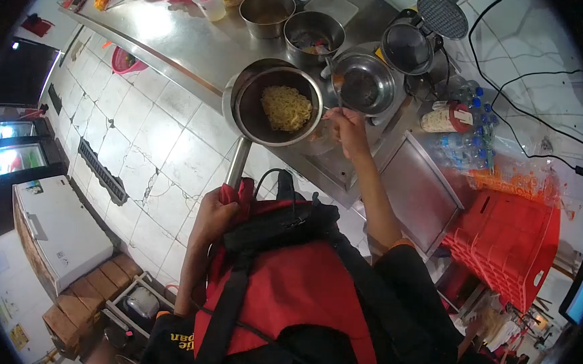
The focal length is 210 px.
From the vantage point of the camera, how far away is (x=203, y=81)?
563 millimetres

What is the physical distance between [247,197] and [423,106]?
651mm

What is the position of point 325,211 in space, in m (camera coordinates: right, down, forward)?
(0.070, 0.060, 0.415)

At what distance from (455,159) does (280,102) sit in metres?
0.651

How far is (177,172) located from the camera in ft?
4.608

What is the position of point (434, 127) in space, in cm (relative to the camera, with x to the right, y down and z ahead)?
(45.7, -18.0, 53.1)

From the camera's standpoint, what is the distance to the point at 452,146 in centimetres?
55.0

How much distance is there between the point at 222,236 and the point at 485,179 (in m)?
0.849

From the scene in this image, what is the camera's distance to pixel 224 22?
21.00 inches

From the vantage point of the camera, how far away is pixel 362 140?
0.386 m

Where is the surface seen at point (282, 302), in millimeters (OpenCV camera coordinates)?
(-10, 129, 195)

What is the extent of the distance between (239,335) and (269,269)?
4.58 inches

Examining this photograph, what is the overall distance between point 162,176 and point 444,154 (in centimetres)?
177.8

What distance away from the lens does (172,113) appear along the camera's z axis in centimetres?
135.0

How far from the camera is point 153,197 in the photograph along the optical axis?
4.703 ft

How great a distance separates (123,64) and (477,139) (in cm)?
210.4

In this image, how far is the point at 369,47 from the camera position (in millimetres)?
505

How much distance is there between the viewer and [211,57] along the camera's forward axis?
557 mm
